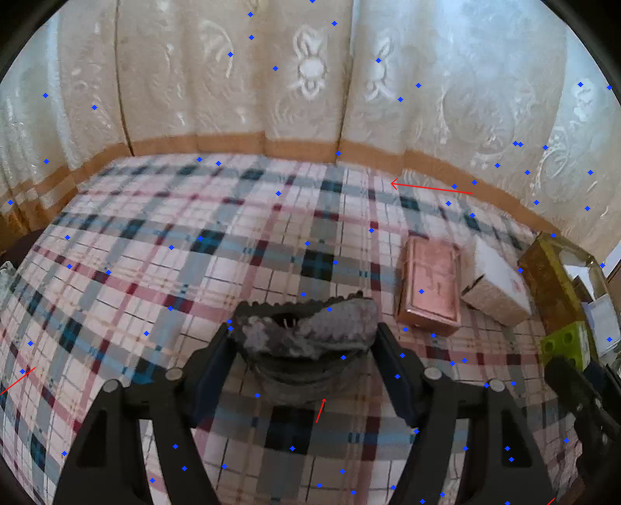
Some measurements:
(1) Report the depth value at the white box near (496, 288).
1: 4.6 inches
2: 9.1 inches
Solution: 1
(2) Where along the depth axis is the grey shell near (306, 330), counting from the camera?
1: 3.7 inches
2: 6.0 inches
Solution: 1
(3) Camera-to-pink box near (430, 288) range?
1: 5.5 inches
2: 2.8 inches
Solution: 1
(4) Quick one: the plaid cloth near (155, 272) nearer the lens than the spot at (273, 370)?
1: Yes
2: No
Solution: 2
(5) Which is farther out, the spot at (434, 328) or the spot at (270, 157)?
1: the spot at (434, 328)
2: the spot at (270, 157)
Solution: 2
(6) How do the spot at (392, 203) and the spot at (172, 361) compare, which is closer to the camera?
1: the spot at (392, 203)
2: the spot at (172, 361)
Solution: 2
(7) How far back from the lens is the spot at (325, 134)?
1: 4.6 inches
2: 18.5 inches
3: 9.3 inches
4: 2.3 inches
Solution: 3
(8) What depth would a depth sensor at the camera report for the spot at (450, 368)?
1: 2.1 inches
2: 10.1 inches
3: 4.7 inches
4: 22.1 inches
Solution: 3
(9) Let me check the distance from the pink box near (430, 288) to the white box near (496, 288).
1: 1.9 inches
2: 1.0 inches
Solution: 1
